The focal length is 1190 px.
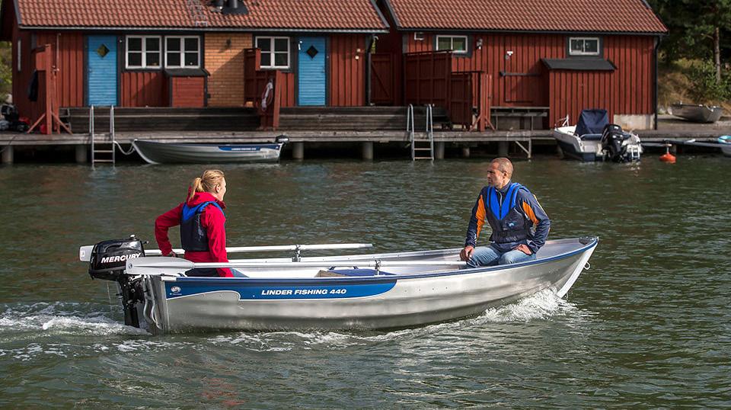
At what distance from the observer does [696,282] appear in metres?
14.5

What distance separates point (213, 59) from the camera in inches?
1364

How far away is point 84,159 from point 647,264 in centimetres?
1892

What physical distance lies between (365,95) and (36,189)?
45.9 ft

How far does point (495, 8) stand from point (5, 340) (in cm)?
2905

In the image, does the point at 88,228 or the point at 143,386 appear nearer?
the point at 143,386

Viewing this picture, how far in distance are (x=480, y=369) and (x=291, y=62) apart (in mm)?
25884

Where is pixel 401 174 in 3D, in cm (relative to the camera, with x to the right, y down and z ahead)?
(89, -76, 2917)

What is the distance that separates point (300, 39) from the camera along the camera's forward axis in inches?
1398

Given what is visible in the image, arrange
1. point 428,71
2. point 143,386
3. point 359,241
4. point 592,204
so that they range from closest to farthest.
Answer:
point 143,386 → point 359,241 → point 592,204 → point 428,71

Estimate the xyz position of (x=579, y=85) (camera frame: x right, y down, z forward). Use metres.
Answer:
(6.75, -3.77, 37.59)

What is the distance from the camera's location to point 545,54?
37906 mm

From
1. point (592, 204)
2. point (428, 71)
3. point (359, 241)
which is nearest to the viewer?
point (359, 241)

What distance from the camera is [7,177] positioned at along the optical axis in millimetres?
27203

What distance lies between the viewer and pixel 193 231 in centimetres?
1124

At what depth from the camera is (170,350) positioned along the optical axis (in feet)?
36.1

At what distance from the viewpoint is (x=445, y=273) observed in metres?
11.9

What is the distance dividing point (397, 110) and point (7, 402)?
25.4 m

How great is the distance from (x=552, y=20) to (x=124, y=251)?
28.8 m

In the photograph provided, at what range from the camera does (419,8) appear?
3750cm

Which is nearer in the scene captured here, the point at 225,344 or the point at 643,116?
the point at 225,344

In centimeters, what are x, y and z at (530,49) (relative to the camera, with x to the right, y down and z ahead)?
(523, -494, 3775)

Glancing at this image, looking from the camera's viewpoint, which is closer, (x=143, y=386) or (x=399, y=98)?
(x=143, y=386)
